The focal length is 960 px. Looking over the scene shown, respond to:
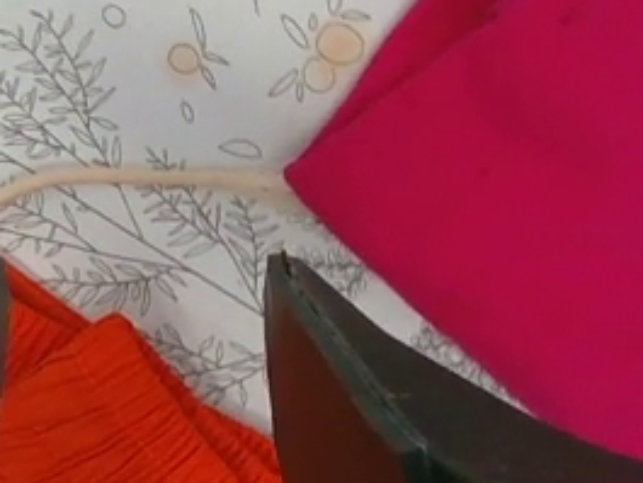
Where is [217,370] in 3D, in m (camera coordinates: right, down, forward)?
(-0.030, 0.037, 0.276)

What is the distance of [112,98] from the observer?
0.256 meters

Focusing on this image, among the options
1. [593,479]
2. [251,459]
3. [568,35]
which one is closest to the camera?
[593,479]

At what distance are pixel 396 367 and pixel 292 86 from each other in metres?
0.170

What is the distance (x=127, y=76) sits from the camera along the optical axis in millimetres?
255

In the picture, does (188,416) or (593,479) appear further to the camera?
(188,416)

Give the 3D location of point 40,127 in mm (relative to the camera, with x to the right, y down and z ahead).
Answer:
(-78, -31, 255)

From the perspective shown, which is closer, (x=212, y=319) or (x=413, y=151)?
(x=413, y=151)

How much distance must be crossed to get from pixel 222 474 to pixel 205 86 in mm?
104

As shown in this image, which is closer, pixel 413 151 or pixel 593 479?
pixel 593 479

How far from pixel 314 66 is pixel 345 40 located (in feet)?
0.036

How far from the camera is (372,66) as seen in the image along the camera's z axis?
26.1cm

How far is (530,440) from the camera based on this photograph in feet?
0.277

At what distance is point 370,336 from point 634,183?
161 mm

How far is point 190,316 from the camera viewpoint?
27.2 cm

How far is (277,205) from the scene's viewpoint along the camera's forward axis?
0.268 metres

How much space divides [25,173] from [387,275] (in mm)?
102

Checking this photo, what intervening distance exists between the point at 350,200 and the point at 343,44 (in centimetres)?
4.3

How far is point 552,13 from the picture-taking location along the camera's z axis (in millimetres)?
236

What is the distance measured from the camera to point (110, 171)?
0.842 feet

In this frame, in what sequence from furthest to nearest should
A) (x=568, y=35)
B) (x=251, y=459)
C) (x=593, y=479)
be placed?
1. (x=251, y=459)
2. (x=568, y=35)
3. (x=593, y=479)

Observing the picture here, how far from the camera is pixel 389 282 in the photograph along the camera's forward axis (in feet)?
0.866

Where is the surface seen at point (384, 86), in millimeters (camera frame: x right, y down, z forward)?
(16, -41, 256)
